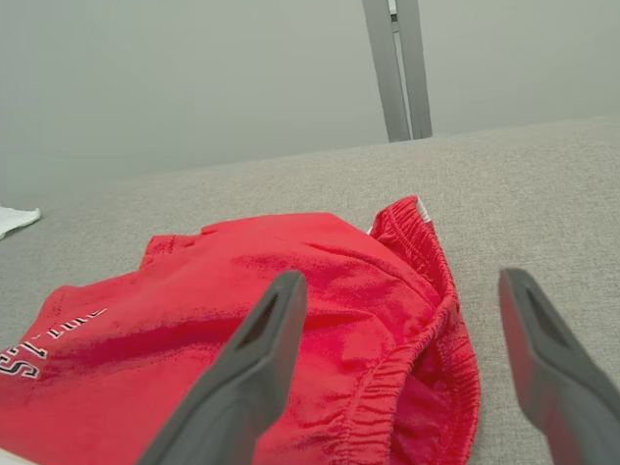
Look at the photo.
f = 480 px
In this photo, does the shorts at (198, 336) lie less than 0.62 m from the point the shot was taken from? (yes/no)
yes
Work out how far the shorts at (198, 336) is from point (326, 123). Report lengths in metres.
0.597 m
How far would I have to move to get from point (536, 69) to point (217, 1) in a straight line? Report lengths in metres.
0.478 m
